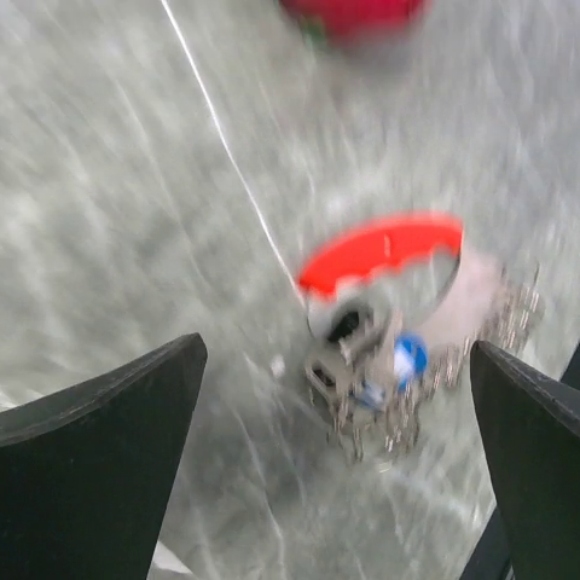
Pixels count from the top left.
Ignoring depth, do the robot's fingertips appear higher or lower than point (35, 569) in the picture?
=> higher
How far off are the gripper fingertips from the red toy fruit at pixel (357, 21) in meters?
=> 0.214 meters
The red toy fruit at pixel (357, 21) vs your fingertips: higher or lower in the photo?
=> higher
